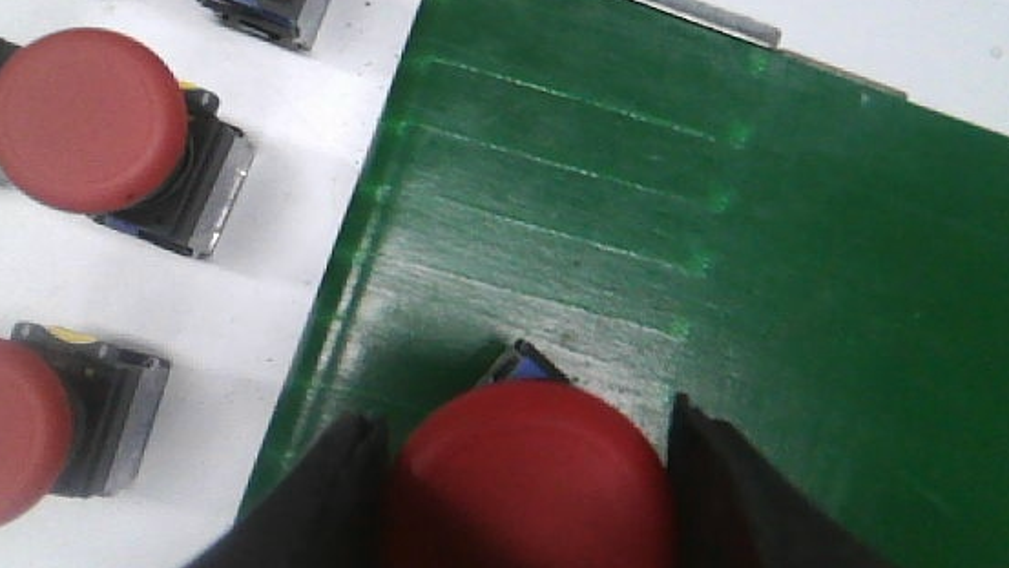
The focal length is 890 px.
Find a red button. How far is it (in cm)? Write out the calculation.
Location: (84, 106)
Edge pixels: (87, 30), (87, 212)
Size in the image = 212 − 30 = 182 px
Actual size ≈ 3.7 cm
Distance = focal length × actual size ÷ size in the image = 890 × 3.7 ÷ 182 = 18.1 cm
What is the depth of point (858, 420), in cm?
19.6
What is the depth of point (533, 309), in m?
0.19
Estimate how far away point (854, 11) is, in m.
0.28
